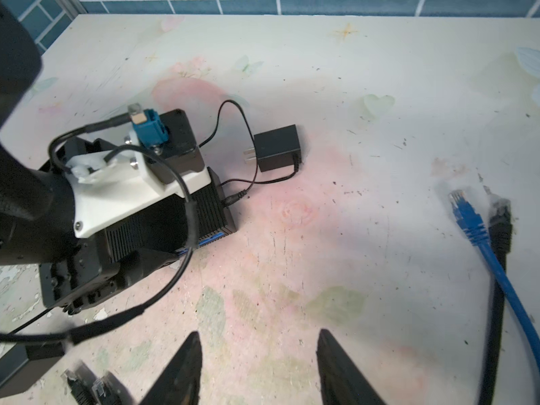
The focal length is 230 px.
If a strip of tape covers one side edge of the picture far enough to hide the two-pronged adapter located at (276,147) but not the blue network plug located at (463,210), which edge is it on: left or right?
Answer:
Left
A pointer held at the blue network plug located at (463,210) should indicate the two-pronged adapter located at (276,147). Which way in the image does it aim horizontally, left or right?
Answer:
Left
